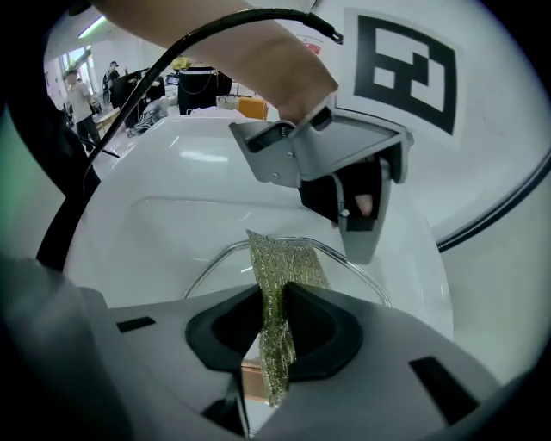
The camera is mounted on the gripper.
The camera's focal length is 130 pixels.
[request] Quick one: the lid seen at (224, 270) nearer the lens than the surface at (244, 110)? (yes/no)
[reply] Yes.
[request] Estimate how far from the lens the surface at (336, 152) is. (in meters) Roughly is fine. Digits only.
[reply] 0.07
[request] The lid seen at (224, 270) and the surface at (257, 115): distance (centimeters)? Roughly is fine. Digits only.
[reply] 173
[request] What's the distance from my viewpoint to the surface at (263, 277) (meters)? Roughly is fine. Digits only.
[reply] 0.08
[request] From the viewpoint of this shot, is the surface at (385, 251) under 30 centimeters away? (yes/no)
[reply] Yes.
